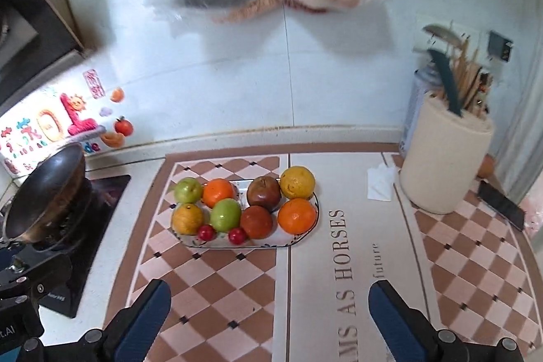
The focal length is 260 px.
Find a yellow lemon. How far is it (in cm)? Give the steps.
Position in the image: (296, 181)
Edge pixels: (279, 182), (315, 182)
Span in pixels = 315 − 279 = 36 px
Actual span ≈ 6.1 cm
Distance = focal length × actual span ÷ span in pixels = 260 × 6.1 ÷ 36 = 44.1 cm
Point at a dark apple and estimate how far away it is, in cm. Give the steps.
Position in the image: (264, 192)
Edge pixels: (248, 187), (281, 197)
Span in pixels = √((281 − 248)² + (197 − 187)²) = 34 px
Actual span ≈ 6.0 cm
Distance = focal length × actual span ÷ span in pixels = 260 × 6.0 ÷ 34 = 45.9 cm
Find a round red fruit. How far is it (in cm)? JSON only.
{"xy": [237, 236], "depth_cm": 41.7}
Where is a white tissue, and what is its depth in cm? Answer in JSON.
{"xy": [381, 177], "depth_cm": 48.0}
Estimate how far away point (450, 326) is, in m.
0.301
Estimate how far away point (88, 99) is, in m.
0.497
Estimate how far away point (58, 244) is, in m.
0.434
